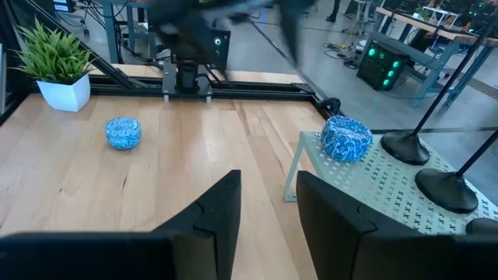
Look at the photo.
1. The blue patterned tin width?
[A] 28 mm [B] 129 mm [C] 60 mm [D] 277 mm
[C]
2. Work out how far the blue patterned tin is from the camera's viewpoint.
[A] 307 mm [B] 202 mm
[A]
